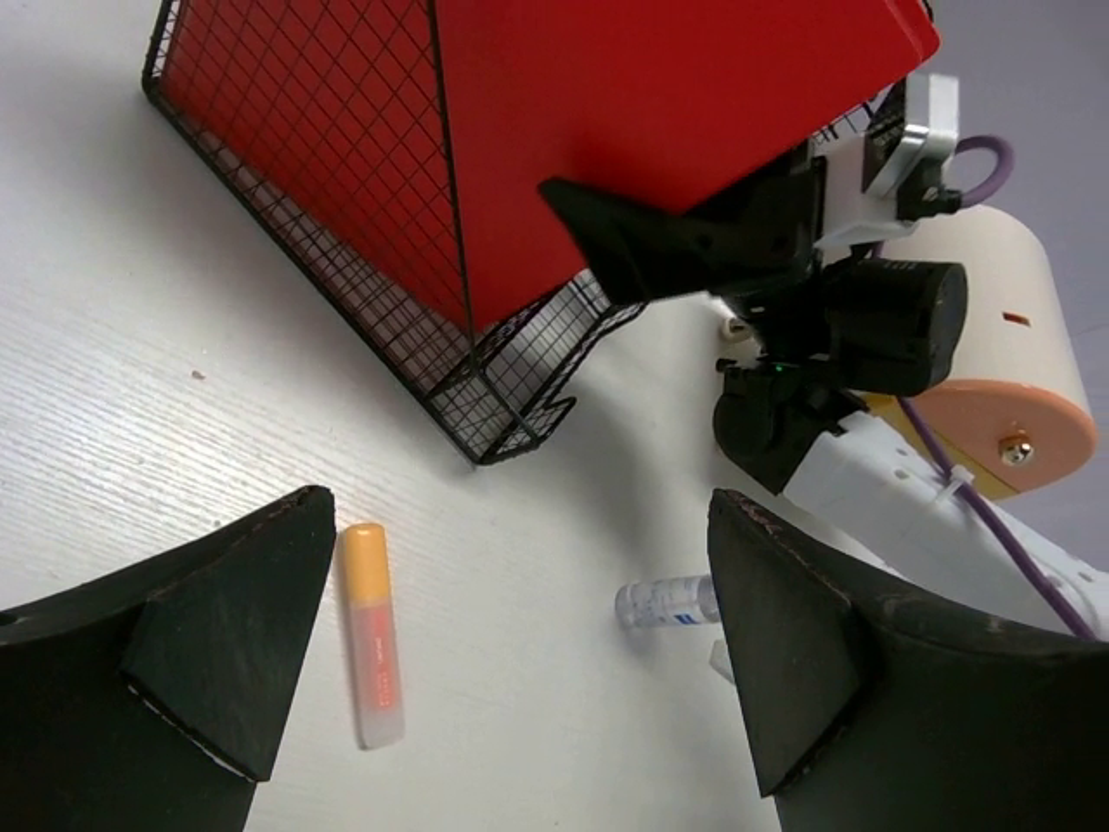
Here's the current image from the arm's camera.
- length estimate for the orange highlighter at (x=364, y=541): 121 mm
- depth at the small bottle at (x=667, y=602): 462 mm
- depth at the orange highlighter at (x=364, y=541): 379 mm
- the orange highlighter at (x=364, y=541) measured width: 23 mm
